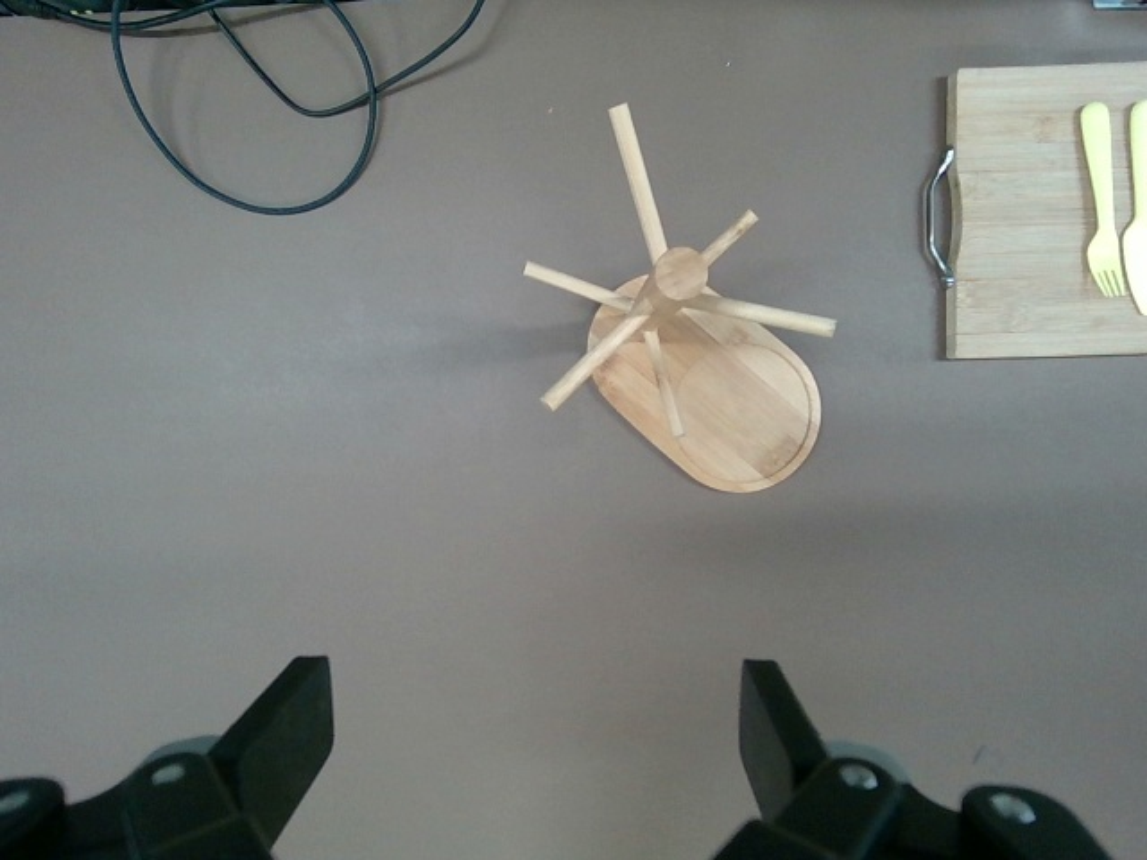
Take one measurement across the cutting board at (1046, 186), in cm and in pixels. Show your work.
Real size ~ 23.8 cm
Opposite edges: (1046, 67), (1046, 355)
Apparent size = 355 - 67 = 288 px
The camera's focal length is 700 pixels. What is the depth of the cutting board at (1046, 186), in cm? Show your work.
Depth = focal length * real size / apparent size = 700 * 23.8 / 288 = 57.8 cm
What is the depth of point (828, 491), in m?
0.613
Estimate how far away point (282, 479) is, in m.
0.616
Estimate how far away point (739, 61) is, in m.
0.587
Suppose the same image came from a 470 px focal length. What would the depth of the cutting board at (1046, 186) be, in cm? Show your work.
Depth = focal length * real size / apparent size = 470 * 23.8 / 288 = 38.8 cm
